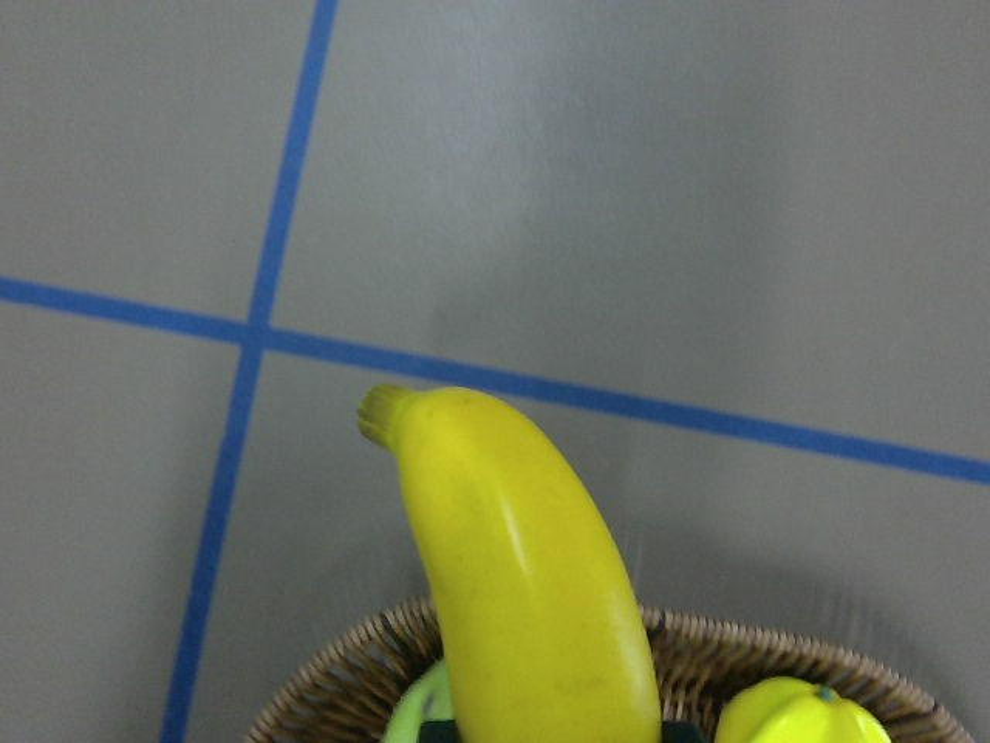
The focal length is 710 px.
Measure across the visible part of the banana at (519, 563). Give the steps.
Real size ≈ 3.8 cm
Opposite edges: (431, 592), (608, 534)
Size in pixels = √((608 − 431)² + (592 − 534)²) = 186 px
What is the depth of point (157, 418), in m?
0.310
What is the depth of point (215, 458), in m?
0.309
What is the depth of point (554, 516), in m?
0.139
